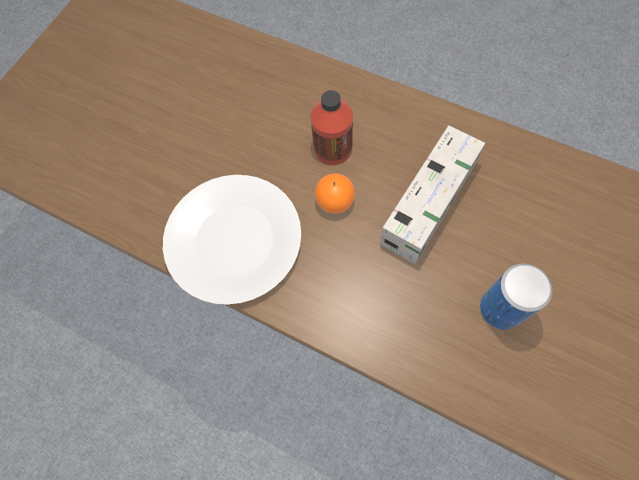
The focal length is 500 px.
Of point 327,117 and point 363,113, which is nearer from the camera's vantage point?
point 327,117

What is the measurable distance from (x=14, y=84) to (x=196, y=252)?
53.8cm

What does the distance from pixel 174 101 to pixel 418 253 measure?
0.547m

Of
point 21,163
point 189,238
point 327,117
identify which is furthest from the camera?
point 21,163

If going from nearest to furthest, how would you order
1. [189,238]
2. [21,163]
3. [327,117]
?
1. [327,117]
2. [189,238]
3. [21,163]

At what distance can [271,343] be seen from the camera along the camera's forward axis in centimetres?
153.3

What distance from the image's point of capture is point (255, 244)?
0.830 m

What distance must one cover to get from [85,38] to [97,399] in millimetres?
1025

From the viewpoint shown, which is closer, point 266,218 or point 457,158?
point 457,158

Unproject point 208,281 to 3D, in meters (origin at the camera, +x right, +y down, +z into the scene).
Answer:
(-0.178, 0.066, 0.804)

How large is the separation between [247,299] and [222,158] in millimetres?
275

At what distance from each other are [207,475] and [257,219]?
915 mm

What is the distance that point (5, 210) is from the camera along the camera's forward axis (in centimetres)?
175.5

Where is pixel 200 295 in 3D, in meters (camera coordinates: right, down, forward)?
(-0.187, 0.087, 0.783)

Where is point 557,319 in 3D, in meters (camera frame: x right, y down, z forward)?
(0.362, 0.121, 0.763)

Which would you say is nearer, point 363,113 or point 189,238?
point 189,238

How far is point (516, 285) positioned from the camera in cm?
66.1

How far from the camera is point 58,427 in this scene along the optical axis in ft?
4.834

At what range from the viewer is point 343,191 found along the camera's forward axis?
31.42 inches

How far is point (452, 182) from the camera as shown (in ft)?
2.558

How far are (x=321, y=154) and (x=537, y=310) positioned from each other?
1.388ft

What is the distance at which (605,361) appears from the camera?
29.00 inches

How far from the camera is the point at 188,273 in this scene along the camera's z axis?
807mm
